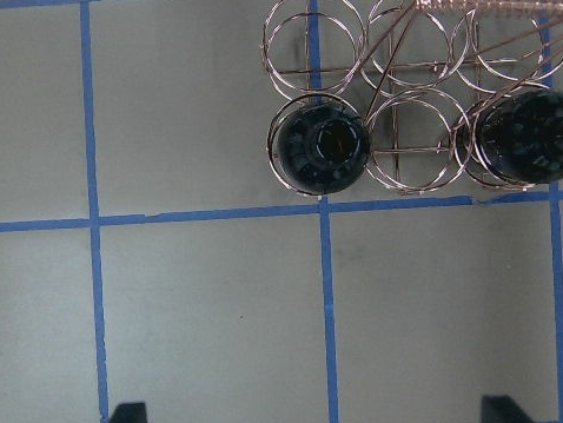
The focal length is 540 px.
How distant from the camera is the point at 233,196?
0.57 meters

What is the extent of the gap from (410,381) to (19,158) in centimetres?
47.6

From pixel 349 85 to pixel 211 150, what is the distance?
0.16 meters

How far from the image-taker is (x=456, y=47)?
56.5cm

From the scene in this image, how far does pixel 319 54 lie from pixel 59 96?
0.28 metres

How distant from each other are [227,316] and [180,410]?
0.11 metres

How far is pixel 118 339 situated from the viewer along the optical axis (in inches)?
22.79

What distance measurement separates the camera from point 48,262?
1.901ft

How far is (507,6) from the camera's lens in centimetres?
25.5

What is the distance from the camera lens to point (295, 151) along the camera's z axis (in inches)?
16.00

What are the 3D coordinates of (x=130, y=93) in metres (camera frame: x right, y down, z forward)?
(-0.160, -0.125, 0.573)

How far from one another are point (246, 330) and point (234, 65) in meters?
0.28

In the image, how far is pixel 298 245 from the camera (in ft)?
1.88

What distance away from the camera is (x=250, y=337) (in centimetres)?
57.5

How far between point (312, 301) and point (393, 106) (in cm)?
21.9

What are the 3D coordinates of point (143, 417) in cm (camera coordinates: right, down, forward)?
(-3.6, 5.3, 14.0)

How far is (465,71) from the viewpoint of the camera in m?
0.56

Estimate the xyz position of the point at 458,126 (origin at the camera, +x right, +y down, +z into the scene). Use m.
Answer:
(0.166, -0.080, 0.512)
